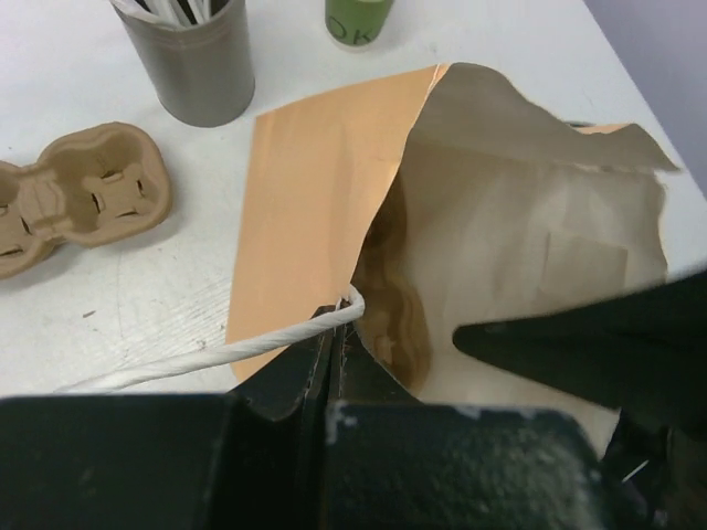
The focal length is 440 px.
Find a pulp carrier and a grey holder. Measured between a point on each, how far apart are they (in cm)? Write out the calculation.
Pulp carrier: pixel (77, 193), depth ~ 40.1 cm
Grey holder: pixel (199, 66), depth ~ 36.2 cm
Difference across the image ~ 16.2 cm
Depth difference = 40.1 - 36.2 = 3.9 cm
Total distance = sqrt(difference across the image**2 + depth difference**2) = sqrt(16.2**2 + 3.9**2) = 16.7 cm
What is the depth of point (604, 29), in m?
0.598
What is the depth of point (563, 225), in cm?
21.1
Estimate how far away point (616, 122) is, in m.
0.552
